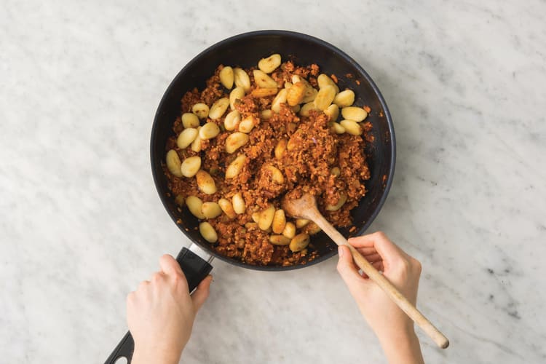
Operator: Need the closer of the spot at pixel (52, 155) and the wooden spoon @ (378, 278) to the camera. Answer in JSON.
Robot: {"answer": "wooden spoon @ (378, 278)"}
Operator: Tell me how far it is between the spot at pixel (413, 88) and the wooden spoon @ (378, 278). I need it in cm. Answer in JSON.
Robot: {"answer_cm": 31.2}
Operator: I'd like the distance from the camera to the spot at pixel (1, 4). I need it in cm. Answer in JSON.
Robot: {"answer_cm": 103.6}
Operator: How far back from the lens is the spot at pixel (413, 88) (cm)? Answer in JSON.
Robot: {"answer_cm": 103.4}
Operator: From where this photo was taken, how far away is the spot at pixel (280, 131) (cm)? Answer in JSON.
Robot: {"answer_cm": 96.8}
